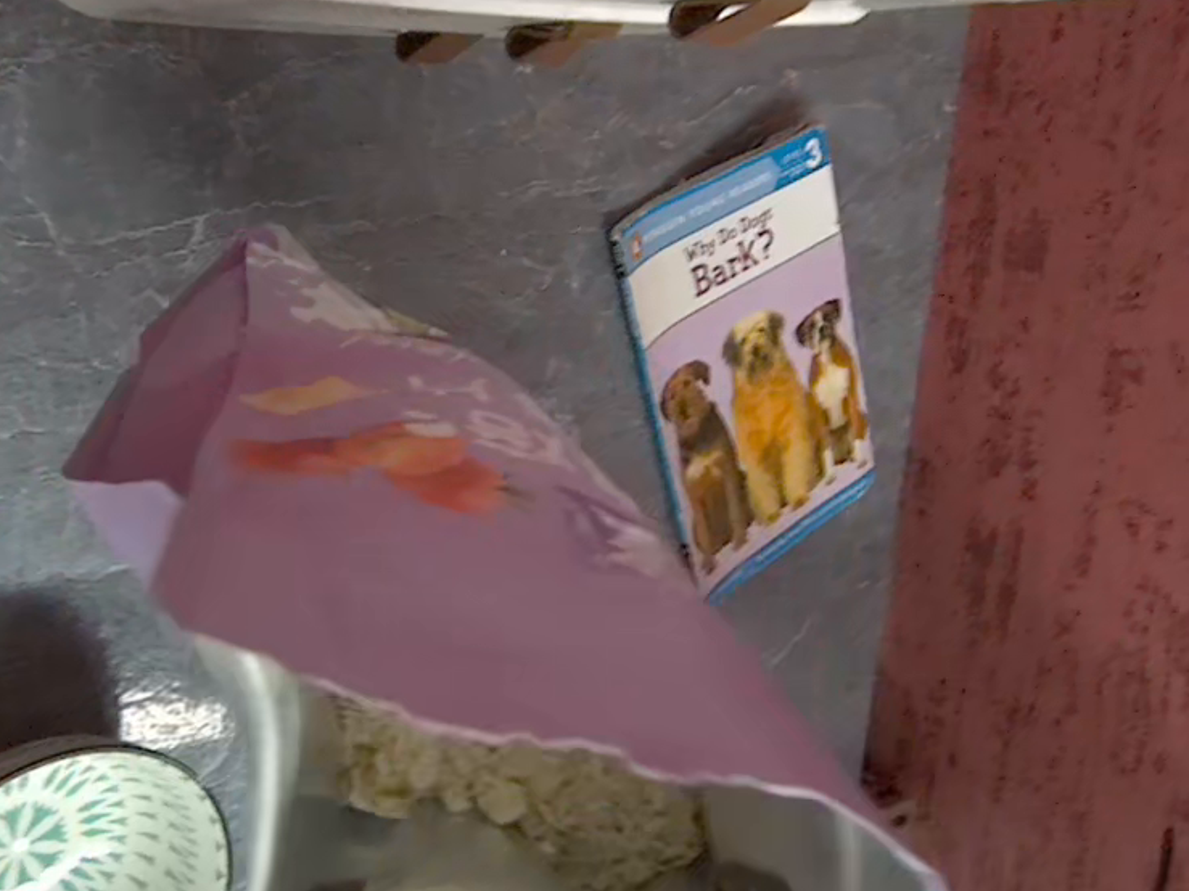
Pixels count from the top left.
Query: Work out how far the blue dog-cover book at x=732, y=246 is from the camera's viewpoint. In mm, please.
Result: roughly 594 mm
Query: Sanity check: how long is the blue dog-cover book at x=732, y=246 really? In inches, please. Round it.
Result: roughly 9 in
